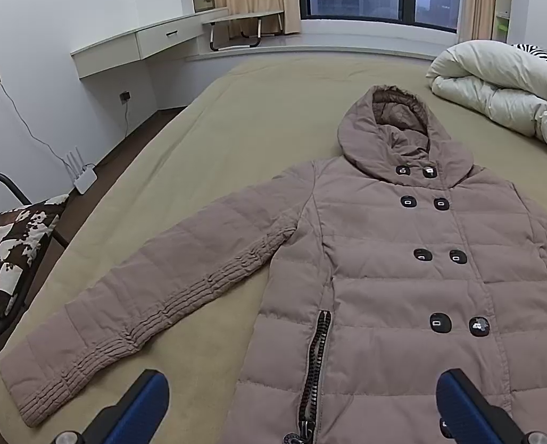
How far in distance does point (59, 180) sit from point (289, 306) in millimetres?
1844

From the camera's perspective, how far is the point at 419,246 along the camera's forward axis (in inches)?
15.32

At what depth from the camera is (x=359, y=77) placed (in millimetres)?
1135

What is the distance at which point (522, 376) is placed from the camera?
229 millimetres

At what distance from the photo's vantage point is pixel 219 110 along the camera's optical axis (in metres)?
0.929

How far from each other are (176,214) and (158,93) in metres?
2.371

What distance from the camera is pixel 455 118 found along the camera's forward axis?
33.03 inches

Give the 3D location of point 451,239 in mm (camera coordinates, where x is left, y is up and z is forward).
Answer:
(-240, -17, 394)

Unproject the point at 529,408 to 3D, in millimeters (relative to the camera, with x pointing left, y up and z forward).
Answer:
(-249, -171, 202)

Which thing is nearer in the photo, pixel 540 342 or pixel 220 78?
pixel 540 342

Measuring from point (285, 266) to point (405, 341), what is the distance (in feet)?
0.529

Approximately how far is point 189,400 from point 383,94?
0.695 meters

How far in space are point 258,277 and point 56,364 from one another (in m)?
0.274

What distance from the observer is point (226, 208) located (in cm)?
47.8

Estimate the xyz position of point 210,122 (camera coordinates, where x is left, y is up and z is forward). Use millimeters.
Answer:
(172, 276, 854)

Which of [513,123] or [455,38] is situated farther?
[455,38]

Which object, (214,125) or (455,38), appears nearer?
(214,125)

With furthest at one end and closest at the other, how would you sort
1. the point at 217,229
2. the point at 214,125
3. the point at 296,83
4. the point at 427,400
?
the point at 296,83 > the point at 214,125 > the point at 217,229 > the point at 427,400

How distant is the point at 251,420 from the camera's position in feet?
0.807

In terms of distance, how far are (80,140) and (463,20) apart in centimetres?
309.3

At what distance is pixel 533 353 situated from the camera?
242 mm

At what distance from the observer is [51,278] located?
0.444m

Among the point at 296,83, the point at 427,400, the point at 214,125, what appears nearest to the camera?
the point at 427,400
